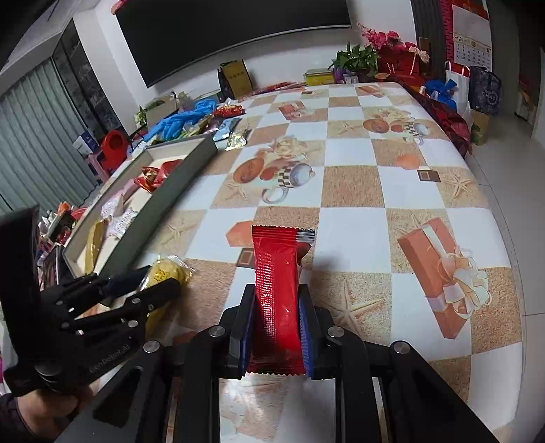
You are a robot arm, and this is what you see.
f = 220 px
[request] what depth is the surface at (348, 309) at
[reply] The surface at (348, 309) sits about 13.1 cm away.
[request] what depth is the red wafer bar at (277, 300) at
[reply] The red wafer bar at (277, 300) sits about 10.2 cm away.
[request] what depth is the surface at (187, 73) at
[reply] The surface at (187, 73) sits about 150.2 cm away.
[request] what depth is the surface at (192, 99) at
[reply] The surface at (192, 99) sits about 170.7 cm away.
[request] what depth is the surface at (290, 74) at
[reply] The surface at (290, 74) sits about 135.2 cm away.
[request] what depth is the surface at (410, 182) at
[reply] The surface at (410, 182) sits about 18.8 cm away.
